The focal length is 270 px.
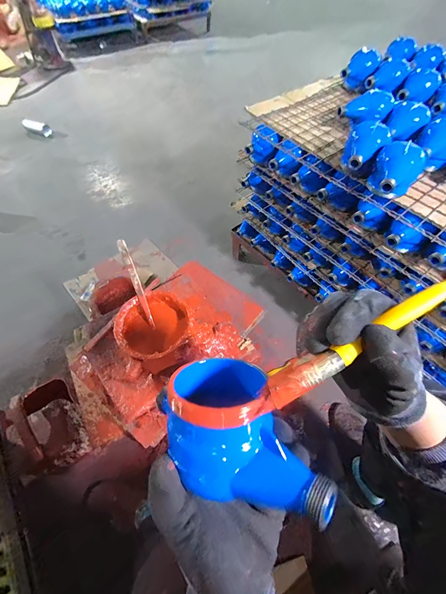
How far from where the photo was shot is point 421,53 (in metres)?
0.859

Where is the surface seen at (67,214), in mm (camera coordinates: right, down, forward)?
(-857, -454, 1472)

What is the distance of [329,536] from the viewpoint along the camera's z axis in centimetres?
66.1

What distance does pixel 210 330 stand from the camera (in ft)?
1.834

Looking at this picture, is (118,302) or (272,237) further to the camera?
(118,302)

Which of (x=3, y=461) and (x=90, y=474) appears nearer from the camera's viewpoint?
(x=3, y=461)

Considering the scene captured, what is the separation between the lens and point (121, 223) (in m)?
1.438

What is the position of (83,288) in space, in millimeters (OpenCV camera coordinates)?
(-606, -39, 1164)

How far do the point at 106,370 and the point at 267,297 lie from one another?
655 millimetres

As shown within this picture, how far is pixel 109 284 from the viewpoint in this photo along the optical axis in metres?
1.070

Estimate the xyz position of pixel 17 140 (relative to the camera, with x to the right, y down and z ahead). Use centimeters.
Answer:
(-162.3, -123.6, 211.3)

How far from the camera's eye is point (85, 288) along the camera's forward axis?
1157mm

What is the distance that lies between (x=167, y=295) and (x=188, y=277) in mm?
168

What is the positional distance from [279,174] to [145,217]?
0.899 metres

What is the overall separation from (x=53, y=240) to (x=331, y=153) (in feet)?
4.327

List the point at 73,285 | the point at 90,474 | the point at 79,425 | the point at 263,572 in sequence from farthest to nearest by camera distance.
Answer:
1. the point at 73,285
2. the point at 90,474
3. the point at 79,425
4. the point at 263,572

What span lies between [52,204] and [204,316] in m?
1.427

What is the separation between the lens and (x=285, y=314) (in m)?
1.027

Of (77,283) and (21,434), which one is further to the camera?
(77,283)

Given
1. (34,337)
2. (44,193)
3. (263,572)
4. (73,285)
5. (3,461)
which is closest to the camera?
(263,572)

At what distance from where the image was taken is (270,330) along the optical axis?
1.007 m

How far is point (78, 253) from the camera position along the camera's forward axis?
1.294 meters

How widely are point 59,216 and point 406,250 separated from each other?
63.19 inches
